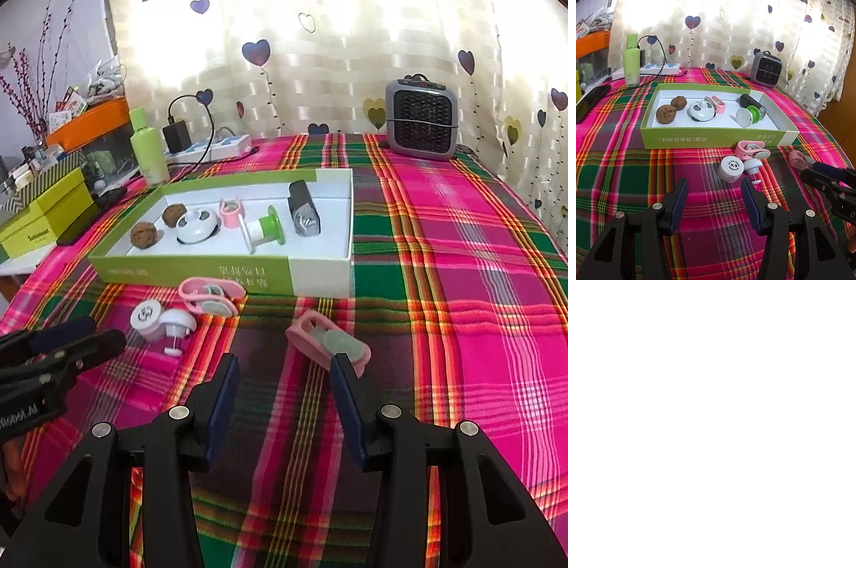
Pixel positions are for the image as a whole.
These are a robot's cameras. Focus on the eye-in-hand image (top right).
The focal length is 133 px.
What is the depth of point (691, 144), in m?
0.165
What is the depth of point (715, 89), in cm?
26.2
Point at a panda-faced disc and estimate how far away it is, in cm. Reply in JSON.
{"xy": [701, 110], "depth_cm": 21.0}
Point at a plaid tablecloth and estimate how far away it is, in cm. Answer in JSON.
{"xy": [607, 172], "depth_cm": 12.3}
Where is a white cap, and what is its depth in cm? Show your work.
Position in the image: (731, 169)
Opposite edges: (724, 181), (736, 157)
Span in pixels = √((736 - 724)² + (181 - 157)²) = 27 px
Actual span ≈ 3.0 cm
Depth = focal length × actual span / span in pixels = 133 × 3.0 / 27 = 14.8 cm
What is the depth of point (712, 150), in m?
0.178
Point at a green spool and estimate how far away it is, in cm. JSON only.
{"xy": [748, 114], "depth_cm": 20.4}
